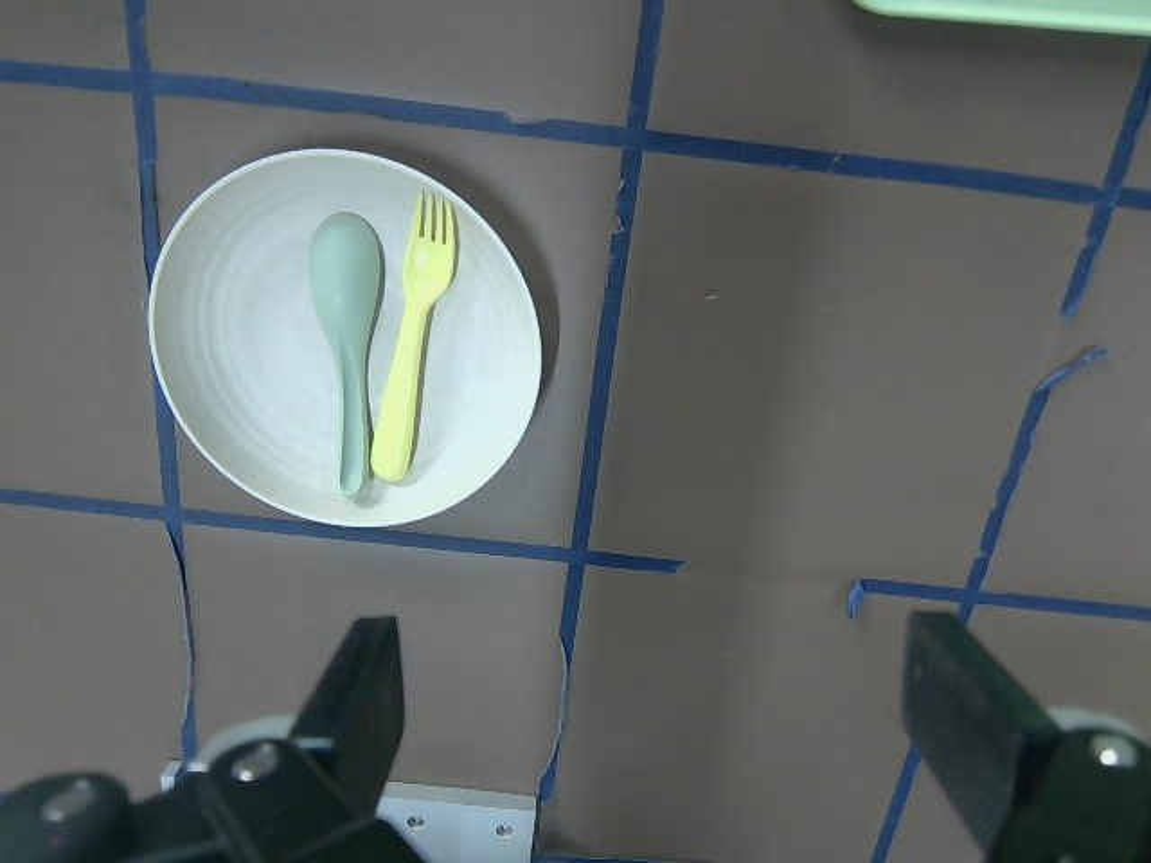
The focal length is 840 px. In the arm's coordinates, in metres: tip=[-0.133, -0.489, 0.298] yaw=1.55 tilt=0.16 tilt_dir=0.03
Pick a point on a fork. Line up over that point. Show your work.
Fork: at (428, 261)
Spot straight below the gripper: (618, 296)
Offset right in the picture ≈ -0.096 m
Offset up in the picture ≈ 0.022 m
Picture right, in the arm's axes = (cos(yaw), sin(yaw)) = (cos(1.55), sin(1.55)) = (0.021, 1.000)
Picture up, in the arm's axes = (-sin(yaw), cos(yaw)) = (-1.000, 0.021)
Move = offset right * picture right + offset up * picture up = -0.096 * (0.021, 1.000) + 0.022 * (-1.000, 0.021) = (-0.024, -0.096) m
New position = tip + move = (-0.133, -0.489) + (-0.024, -0.096) = (-0.157, -0.585) m
Length of the move = sqrt((-0.024)^2 + (-0.096)^2) = 0.099 m
Lined up before moving (within 0.02 m)? 0.099 >= 0.02, so no
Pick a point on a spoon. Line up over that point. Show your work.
Spoon: at (346, 270)
Spot straight below the gripper: (618, 296)
Offset right in the picture ≈ -0.137 m
Offset up in the picture ≈ 0.019 m
Picture right, in the arm's axes = (cos(yaw), sin(yaw)) = (cos(1.55), sin(1.55)) = (0.021, 1.000)
Picture up, in the arm's axes = (-sin(yaw), cos(yaw)) = (-1.000, 0.021)
Move = offset right * picture right + offset up * picture up = -0.137 * (0.021, 1.000) + 0.019 * (-1.000, 0.021) = (-0.022, -0.137) m
New position = tip + move = (-0.133, -0.489) + (-0.022, -0.137) = (-0.155, -0.626) m
Length of the move = sqrt((-0.022)^2 + (-0.137)^2) = 0.139 m
Lined up before moving (within 0.02 m)? 0.139 >= 0.02, so no
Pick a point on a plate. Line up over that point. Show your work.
Plate: at (241, 355)
Spot straight below the gripper: (618, 296)
Offset right in the picture ≈ -0.202 m
Offset up in the picture ≈ -0.027 m
Picture right, in the arm's axes = (cos(yaw), sin(yaw)) = (cos(1.55), sin(1.55)) = (0.021, 1.000)
Picture up, in the arm's axes = (-sin(yaw), cos(yaw)) = (-1.000, 0.021)
Move = offset right * picture right + offset up * picture up = -0.202 * (0.021, 1.000) + (-0.027) * (-1.000, 0.021) = (0.023, -0.203) m
New position = tip + move = (-0.133, -0.489) + (0.023, -0.203) = (-0.110, -0.692) m
Length of the move = sqrt(0.023^2 + (-0.203)^2) = 0.204 m
Lined up before moving (within 0.02 m)? 0.204 >= 0.02, so no
